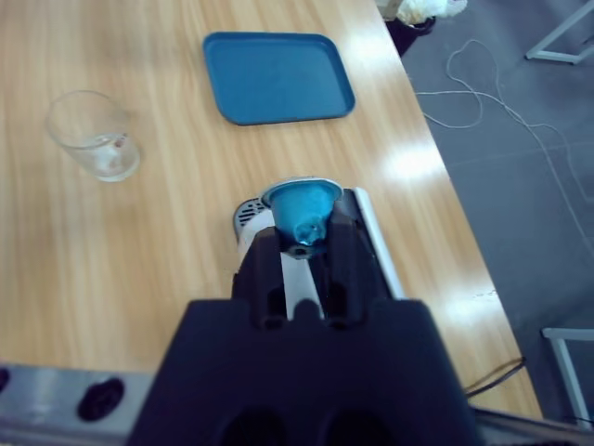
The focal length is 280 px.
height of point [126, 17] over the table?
About 0.000 m
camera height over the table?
About 0.376 m
